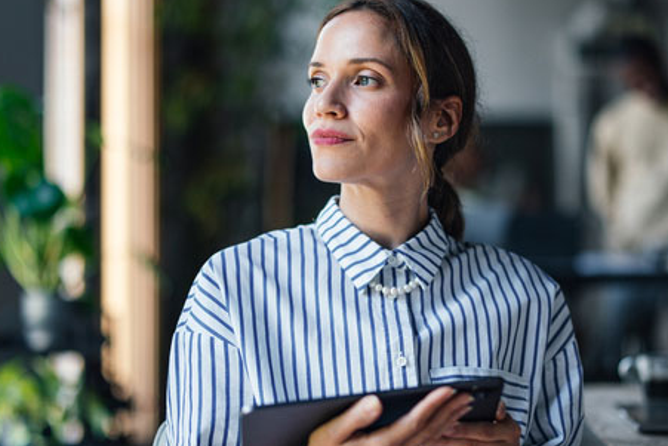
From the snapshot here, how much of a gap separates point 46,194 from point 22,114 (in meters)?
0.20

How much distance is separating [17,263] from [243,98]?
2919 millimetres

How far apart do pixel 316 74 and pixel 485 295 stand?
1.10ft

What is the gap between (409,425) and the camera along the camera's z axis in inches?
40.9

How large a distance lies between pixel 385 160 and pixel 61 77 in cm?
292

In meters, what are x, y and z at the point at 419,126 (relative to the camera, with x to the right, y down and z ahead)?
(0.10, -0.12, 1.34)

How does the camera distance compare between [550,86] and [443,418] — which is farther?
[550,86]

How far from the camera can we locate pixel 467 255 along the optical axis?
1394 millimetres

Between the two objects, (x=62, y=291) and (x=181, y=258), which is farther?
(x=181, y=258)

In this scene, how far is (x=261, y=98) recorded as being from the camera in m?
5.89

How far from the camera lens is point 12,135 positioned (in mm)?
2577

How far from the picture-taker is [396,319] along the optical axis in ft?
4.21

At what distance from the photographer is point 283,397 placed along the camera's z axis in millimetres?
1241

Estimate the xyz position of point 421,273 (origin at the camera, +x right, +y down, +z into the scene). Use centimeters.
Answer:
(11, 6, 133)

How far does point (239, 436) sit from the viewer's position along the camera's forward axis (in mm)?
1201

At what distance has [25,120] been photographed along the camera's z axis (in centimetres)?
262

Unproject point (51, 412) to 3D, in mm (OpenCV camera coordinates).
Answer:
(-731, 490, 2873)

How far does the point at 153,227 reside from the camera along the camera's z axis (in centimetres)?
494

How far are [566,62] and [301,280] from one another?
5862mm

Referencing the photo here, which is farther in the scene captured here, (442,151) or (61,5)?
(61,5)

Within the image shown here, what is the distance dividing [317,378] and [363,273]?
14cm

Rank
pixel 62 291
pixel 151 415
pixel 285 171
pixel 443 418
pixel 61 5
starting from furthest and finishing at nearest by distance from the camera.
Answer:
pixel 285 171 → pixel 151 415 → pixel 61 5 → pixel 62 291 → pixel 443 418

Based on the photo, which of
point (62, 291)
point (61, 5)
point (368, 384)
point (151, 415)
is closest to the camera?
point (368, 384)
